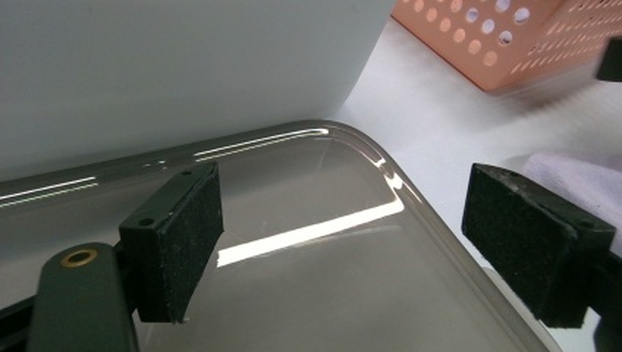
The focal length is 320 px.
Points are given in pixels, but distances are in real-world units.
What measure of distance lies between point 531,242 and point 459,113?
162 mm

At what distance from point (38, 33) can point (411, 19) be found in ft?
0.85

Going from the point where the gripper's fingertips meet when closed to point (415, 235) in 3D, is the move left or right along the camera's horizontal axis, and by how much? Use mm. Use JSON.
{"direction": "right", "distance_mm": 37}

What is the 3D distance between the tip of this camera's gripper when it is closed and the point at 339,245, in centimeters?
3.1

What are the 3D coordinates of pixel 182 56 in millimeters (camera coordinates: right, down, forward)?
(-41, -38, 101)

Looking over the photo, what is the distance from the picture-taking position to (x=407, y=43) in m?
0.26

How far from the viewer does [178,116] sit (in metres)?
0.12

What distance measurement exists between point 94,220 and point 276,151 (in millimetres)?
75

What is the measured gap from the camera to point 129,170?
12.1cm

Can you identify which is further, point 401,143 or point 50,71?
point 401,143

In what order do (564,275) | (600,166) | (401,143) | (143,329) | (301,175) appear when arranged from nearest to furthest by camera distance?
(564,275) < (143,329) < (301,175) < (401,143) < (600,166)

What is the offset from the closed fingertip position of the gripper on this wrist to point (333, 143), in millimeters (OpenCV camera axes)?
(2, -19, 49)

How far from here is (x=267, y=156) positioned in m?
0.14

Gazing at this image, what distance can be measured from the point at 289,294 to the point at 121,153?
8.3 cm

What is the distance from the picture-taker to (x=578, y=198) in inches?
7.43

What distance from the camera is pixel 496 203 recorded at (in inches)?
3.36

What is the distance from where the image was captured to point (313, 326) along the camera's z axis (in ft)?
0.35

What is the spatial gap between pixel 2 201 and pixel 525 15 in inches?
11.03

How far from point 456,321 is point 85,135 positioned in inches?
5.90

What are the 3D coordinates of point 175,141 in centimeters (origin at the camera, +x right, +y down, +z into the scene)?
(-5.5, -1.4, 13.0)

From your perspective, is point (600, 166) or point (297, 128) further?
point (600, 166)

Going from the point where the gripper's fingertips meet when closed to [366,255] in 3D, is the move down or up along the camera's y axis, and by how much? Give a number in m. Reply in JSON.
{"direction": "down", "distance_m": 0.030}

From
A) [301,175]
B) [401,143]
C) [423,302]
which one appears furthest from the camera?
[401,143]

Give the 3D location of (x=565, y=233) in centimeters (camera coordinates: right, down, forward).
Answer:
(5.2, 1.2, 6.5)

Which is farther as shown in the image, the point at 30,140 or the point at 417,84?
the point at 417,84

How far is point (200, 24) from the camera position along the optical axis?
95mm

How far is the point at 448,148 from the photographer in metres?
0.19
